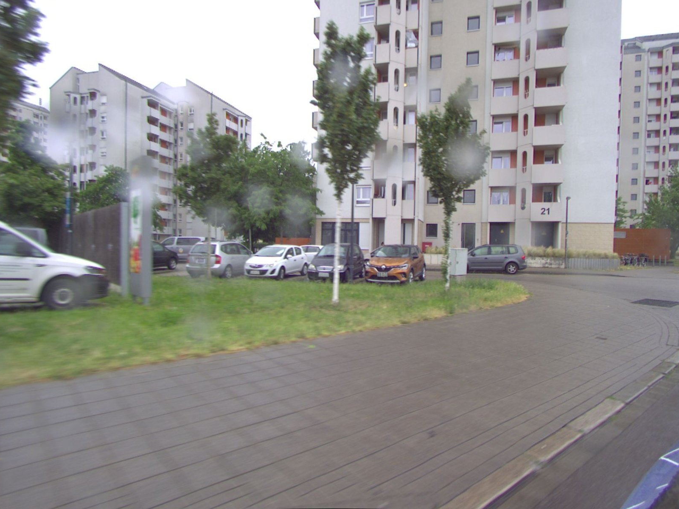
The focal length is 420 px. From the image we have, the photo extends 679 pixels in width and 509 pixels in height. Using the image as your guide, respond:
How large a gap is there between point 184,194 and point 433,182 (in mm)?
9001

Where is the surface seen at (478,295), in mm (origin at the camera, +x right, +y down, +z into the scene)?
(3395, 961, 10337)

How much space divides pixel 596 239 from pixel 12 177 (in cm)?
3517

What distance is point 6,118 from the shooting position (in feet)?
17.3

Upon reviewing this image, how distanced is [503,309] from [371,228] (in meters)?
20.9

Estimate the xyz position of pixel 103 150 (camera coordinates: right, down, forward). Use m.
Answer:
(-37.04, -15.72, 65.63)

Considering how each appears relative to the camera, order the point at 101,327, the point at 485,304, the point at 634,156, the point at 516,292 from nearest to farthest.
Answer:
1. the point at 101,327
2. the point at 485,304
3. the point at 516,292
4. the point at 634,156

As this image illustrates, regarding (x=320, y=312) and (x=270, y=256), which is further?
(x=270, y=256)

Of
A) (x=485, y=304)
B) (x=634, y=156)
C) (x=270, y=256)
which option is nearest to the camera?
(x=485, y=304)

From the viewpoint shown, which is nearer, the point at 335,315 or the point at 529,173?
the point at 335,315

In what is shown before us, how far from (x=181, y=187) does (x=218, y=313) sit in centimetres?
890

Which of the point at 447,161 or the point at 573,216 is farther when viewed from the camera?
the point at 573,216

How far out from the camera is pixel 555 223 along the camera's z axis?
31683 millimetres

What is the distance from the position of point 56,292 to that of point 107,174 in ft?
193

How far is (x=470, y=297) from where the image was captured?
33.7ft

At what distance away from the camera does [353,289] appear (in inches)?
517

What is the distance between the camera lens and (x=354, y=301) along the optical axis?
1006cm

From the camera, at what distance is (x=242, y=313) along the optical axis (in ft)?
25.8

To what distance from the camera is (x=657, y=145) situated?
73.5 metres

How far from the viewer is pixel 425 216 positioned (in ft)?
112

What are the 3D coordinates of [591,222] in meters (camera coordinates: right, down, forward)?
(18.43, -2.27, 30.90)

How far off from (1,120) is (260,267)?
1247 centimetres

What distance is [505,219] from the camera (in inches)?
1257
